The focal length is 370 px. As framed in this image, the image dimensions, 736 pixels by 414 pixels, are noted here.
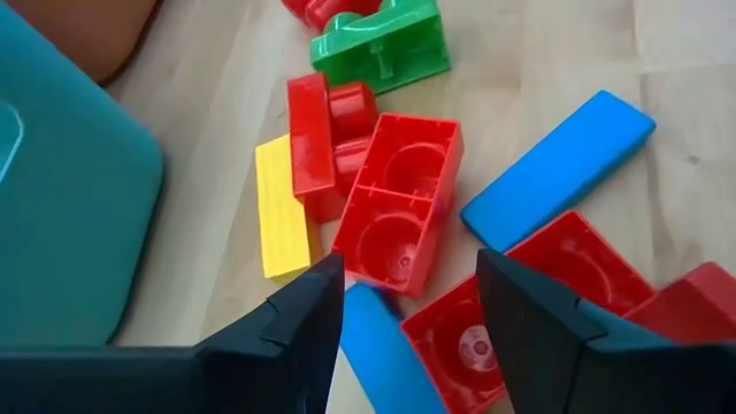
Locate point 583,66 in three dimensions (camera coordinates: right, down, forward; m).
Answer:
(0.094, -0.064, 0.164)

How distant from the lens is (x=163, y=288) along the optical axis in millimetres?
197

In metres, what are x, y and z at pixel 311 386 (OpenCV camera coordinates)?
(-0.012, 0.034, 0.073)

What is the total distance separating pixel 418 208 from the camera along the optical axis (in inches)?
5.12

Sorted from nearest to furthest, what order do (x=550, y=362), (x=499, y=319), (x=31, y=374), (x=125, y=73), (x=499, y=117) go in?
(x=31, y=374) → (x=550, y=362) → (x=499, y=319) → (x=499, y=117) → (x=125, y=73)

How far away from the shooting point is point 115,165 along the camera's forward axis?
0.188 meters

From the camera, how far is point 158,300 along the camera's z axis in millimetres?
196

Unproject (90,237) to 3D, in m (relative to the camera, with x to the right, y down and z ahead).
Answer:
(-0.134, 0.013, 0.176)

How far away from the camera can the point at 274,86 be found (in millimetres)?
226

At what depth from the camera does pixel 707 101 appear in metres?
0.142

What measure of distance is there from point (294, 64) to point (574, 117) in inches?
6.31

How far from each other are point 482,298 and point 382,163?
0.066 meters

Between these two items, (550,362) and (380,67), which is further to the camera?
(380,67)

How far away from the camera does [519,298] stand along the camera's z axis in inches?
3.07

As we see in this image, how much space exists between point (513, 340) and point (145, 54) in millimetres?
330

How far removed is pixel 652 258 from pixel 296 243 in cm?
13.6

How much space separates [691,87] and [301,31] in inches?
8.05

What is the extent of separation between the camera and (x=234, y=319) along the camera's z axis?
176mm

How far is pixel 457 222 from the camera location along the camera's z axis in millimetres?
157

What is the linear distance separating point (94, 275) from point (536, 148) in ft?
0.685

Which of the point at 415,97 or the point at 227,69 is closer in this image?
the point at 415,97

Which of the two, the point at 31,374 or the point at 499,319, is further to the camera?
the point at 499,319

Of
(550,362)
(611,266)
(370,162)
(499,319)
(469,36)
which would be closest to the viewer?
(550,362)
